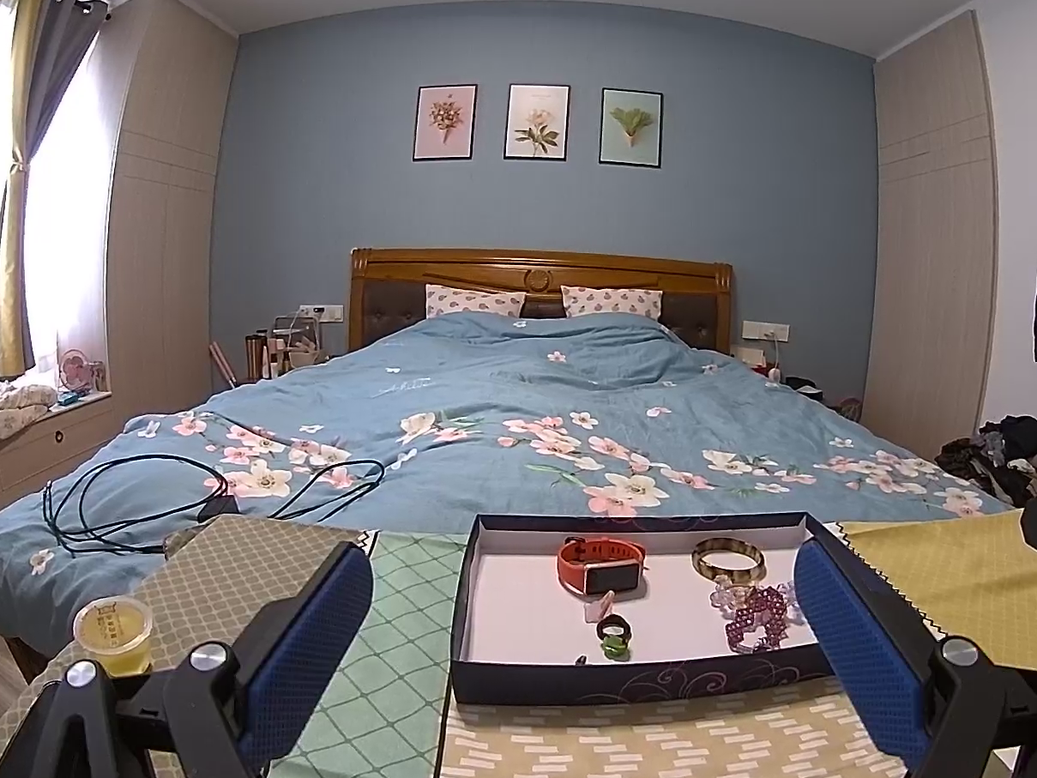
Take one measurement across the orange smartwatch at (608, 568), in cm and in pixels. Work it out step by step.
Physical size ≈ 6.3 cm
Endpoints: (557, 568), (642, 568)
Apparent size = 642 - 557 = 85 px
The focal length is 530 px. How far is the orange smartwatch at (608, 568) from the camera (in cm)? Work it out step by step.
Distance = focal length * physical size / apparent size = 530 * 6.3 / 85 = 39.3 cm
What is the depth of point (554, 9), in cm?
219.2
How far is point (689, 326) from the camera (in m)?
2.397
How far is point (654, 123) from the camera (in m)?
2.343
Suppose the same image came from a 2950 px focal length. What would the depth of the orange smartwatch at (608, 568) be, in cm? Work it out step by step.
Distance = focal length * physical size / apparent size = 2950 * 6.3 / 85 = 218.6 cm
